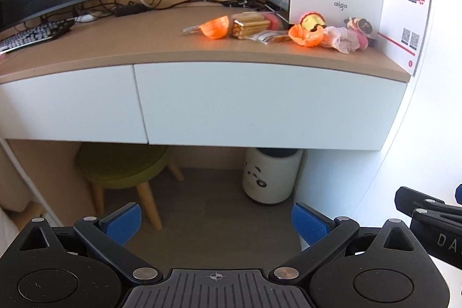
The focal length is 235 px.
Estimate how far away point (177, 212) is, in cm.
139.5
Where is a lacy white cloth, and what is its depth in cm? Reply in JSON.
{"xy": [341, 39], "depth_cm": 43.7}
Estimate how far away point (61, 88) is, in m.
0.54
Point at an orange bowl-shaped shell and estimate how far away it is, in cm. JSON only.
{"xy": [214, 27], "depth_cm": 51.0}
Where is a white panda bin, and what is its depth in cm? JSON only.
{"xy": [271, 175], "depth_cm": 121.0}
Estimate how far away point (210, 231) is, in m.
1.29
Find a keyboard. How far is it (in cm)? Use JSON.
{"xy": [29, 35], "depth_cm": 79.0}
